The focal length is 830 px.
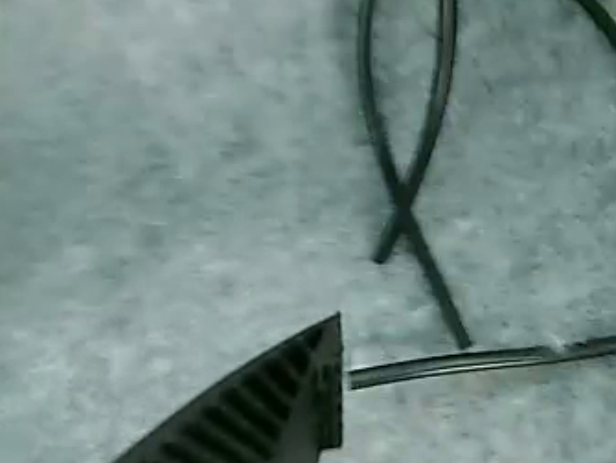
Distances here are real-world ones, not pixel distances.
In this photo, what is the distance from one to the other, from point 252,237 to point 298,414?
0.455 feet

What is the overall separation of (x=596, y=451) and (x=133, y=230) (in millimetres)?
149

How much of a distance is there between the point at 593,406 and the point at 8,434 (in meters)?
0.180

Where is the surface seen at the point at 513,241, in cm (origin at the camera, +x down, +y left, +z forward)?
(0.3, -5.7, 22.6)

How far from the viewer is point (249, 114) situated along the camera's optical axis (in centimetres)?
23.6

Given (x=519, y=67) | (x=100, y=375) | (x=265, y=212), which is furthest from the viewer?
(x=100, y=375)

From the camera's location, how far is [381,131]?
22.6cm

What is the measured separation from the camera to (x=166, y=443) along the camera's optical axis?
9.9 centimetres

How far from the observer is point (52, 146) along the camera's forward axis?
0.824ft

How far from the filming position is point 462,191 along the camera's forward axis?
227 millimetres

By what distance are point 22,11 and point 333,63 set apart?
9.1 cm

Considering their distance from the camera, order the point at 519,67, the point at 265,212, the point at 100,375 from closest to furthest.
the point at 519,67
the point at 265,212
the point at 100,375

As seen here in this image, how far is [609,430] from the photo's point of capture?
230 mm

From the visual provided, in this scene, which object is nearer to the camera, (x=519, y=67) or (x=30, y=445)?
(x=519, y=67)

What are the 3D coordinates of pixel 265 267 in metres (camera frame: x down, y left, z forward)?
(0.010, 0.012, 0.244)

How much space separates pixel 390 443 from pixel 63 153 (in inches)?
5.06

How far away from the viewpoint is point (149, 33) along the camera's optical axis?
0.238 m

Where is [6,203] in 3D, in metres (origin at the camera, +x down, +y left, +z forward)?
(-0.009, 0.090, 0.258)

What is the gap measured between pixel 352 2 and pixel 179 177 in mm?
70

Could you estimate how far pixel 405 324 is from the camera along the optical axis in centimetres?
23.7

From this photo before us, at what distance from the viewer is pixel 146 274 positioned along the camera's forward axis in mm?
252

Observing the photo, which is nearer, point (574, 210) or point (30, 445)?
point (574, 210)
